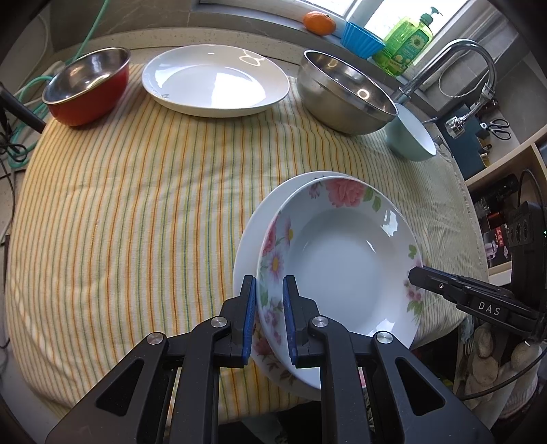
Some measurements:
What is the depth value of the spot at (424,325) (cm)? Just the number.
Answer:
20.7
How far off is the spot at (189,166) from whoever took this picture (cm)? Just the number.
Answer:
17.0
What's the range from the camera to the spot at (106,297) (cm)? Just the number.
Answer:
11.6
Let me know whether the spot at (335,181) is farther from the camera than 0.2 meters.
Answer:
Nope
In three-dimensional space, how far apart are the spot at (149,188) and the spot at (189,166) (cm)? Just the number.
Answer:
4.0
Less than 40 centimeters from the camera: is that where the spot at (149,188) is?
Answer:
Yep
